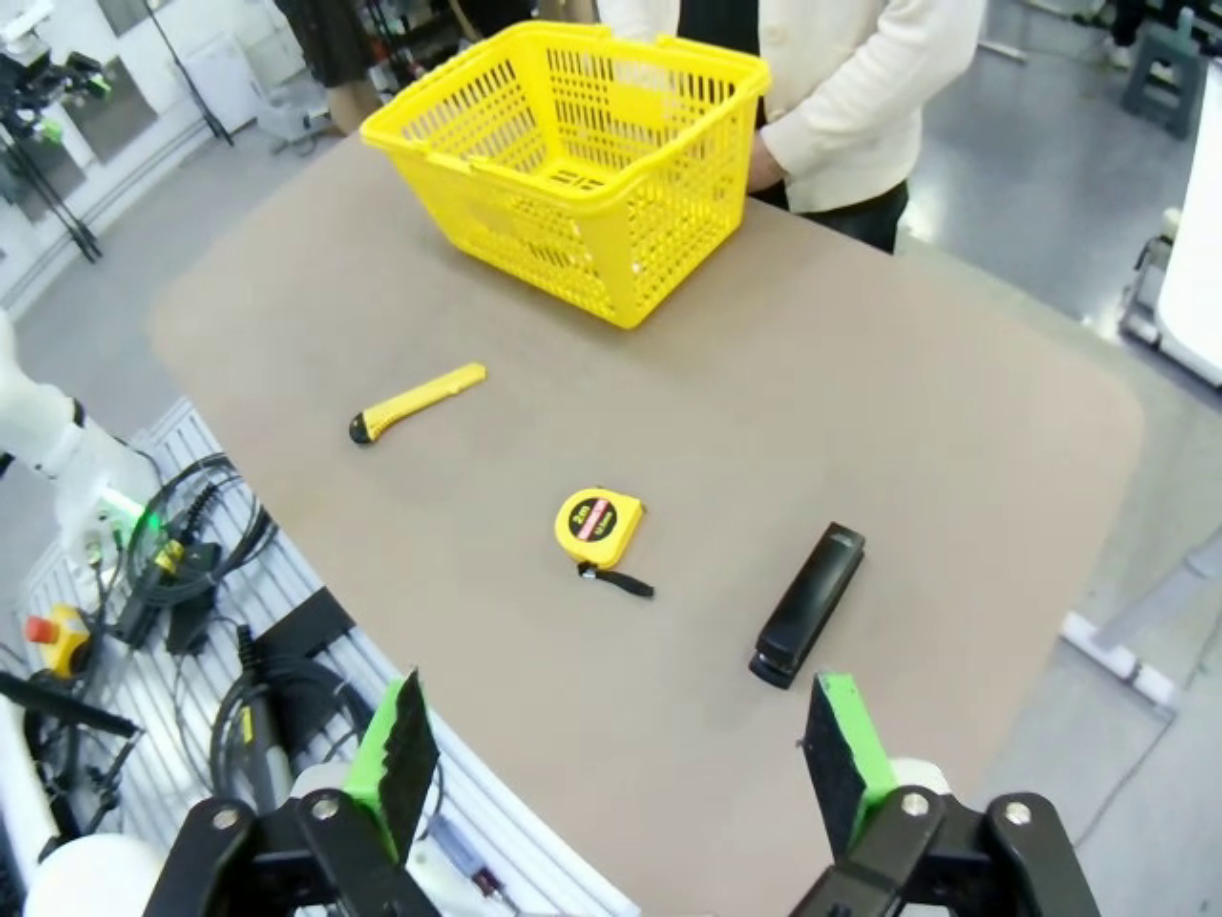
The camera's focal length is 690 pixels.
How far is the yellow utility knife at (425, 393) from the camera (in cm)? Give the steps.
True span ≈ 14.3 cm
Opposite edges: (350, 436), (478, 364)
Apparent span = √((478 - 350)² + (436 - 364)²) = 147 px
Distance = focal length · true span / apparent span = 690 · 14.3 / 147 = 67.1 cm
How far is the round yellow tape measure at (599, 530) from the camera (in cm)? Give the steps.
True span ≈ 7.2 cm
Opposite edges: (594, 488), (606, 579)
Apparent span = √((606 - 594)² + (579 - 488)²) = 92 px
Distance = focal length · true span / apparent span = 690 · 7.2 / 92 = 54.0 cm
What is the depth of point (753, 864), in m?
0.400
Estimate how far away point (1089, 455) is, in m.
0.492
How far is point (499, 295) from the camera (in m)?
0.716
